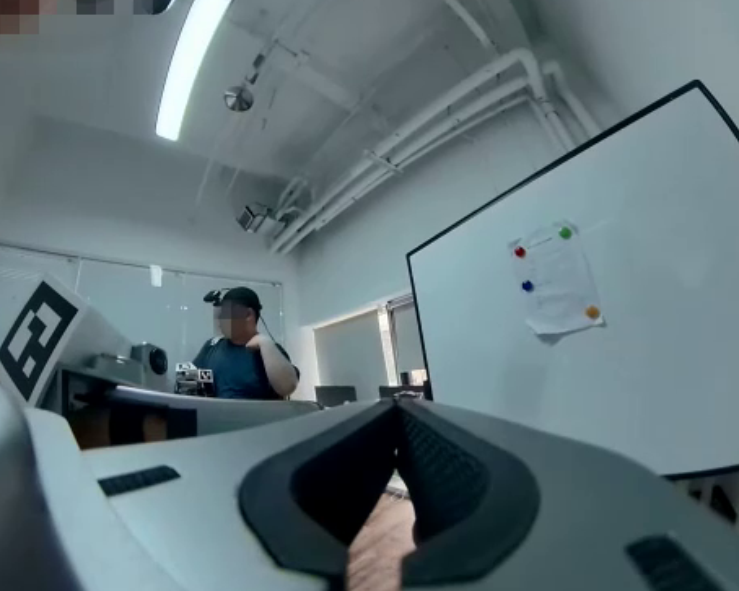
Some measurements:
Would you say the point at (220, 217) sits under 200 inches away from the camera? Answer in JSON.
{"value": true}
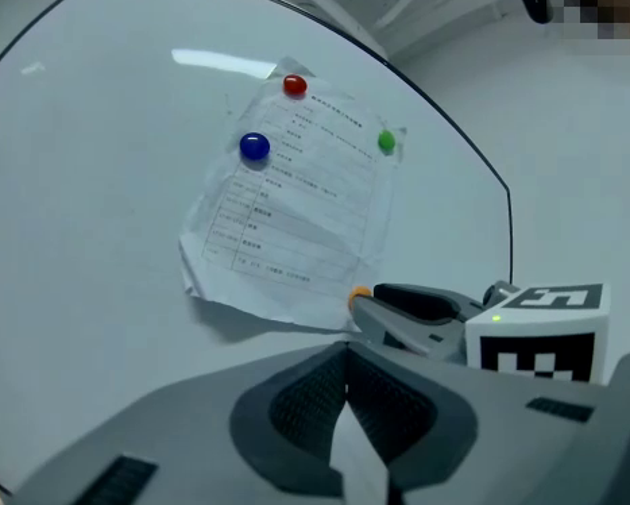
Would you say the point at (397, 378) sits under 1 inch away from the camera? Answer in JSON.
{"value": false}
